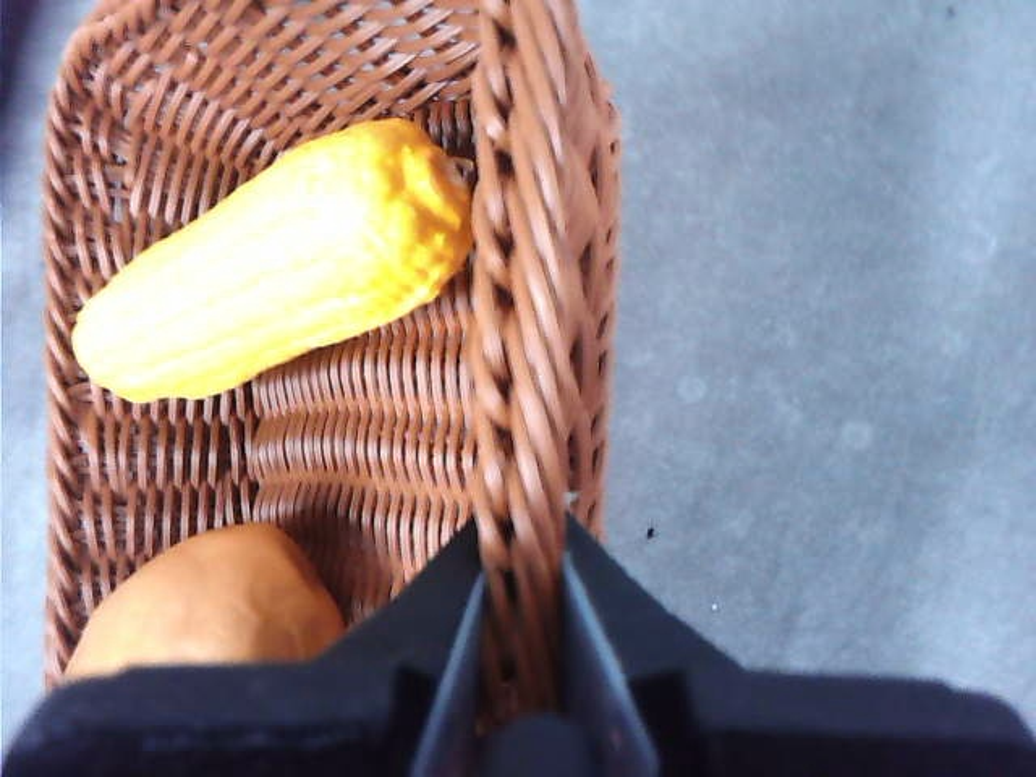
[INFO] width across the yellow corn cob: 1.6 in
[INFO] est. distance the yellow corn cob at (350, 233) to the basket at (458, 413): 2.1 in
